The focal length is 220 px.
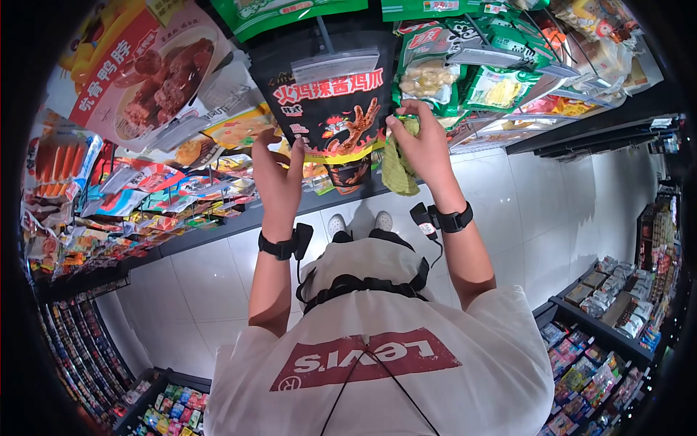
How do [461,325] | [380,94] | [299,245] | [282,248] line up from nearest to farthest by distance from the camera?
[461,325], [380,94], [282,248], [299,245]

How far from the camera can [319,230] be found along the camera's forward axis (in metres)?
1.542

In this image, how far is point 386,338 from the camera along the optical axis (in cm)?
25.5

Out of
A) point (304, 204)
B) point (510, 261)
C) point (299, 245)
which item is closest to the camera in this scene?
point (299, 245)

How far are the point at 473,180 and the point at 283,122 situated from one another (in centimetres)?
171.7

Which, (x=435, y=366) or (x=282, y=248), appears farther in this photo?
(x=282, y=248)

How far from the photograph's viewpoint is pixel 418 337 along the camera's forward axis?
249 millimetres

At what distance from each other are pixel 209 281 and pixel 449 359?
1896 mm

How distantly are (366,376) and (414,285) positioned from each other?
28.2cm

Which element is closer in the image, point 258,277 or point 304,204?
point 258,277

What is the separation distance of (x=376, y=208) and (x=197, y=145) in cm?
127.0

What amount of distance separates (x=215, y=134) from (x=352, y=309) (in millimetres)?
406

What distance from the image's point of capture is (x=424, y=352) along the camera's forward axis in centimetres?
22.0

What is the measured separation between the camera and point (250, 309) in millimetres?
387

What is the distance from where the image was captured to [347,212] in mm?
1514

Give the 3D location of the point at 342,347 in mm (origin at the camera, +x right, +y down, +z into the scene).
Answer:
(-21, 157, 245)

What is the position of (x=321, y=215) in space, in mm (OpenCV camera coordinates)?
(-258, -43, 1540)

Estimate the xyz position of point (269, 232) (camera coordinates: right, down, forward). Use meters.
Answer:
(-0.149, 0.019, 0.352)

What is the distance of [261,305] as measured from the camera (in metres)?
0.379

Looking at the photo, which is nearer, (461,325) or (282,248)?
(461,325)

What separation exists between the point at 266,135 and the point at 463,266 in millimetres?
406

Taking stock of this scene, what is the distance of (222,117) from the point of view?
29.2 cm

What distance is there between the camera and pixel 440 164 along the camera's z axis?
0.317 metres
